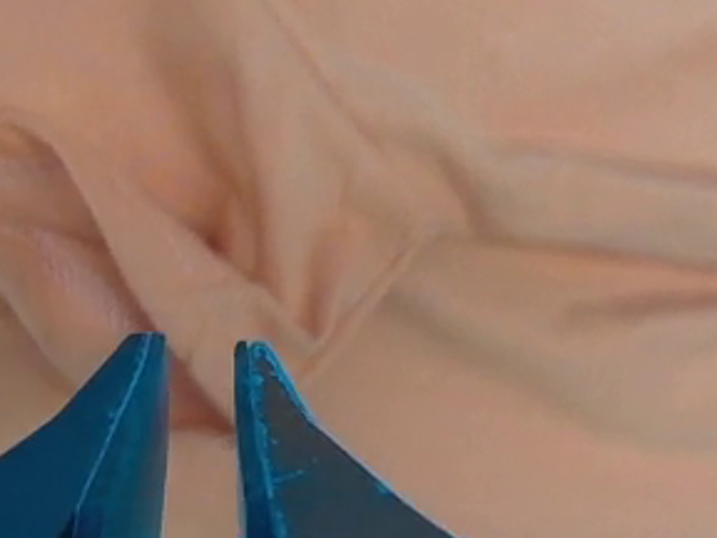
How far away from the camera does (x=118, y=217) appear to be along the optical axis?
202mm

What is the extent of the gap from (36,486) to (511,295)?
193 millimetres

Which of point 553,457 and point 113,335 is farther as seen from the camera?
point 553,457

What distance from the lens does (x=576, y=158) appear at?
0.852 ft

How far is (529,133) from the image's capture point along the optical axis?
0.875ft

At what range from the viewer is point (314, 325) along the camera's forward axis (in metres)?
0.22

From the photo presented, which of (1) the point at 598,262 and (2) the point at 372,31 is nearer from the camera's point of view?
(2) the point at 372,31

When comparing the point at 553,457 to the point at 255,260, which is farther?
the point at 553,457

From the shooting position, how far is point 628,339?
0.29m

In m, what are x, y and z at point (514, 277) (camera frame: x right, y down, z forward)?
(0.041, 0.002, 0.269)

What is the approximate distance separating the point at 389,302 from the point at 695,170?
104 millimetres

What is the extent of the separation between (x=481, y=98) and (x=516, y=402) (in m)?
0.08

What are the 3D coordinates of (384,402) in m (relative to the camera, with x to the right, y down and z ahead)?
(0.006, 0.034, 0.257)

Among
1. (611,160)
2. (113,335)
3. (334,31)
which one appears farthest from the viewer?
(611,160)

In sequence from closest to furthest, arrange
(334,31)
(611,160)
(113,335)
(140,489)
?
(140,489)
(113,335)
(334,31)
(611,160)

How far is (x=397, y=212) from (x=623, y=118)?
88mm

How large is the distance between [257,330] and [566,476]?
116 millimetres

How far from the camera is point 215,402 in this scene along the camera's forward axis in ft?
0.68

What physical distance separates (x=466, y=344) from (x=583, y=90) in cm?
7.8

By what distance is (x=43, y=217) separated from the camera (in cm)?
20.6

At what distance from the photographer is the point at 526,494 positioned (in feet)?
0.91

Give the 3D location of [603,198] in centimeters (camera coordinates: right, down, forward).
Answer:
(6.4, -1.9, 26.3)

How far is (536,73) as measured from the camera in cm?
26.7
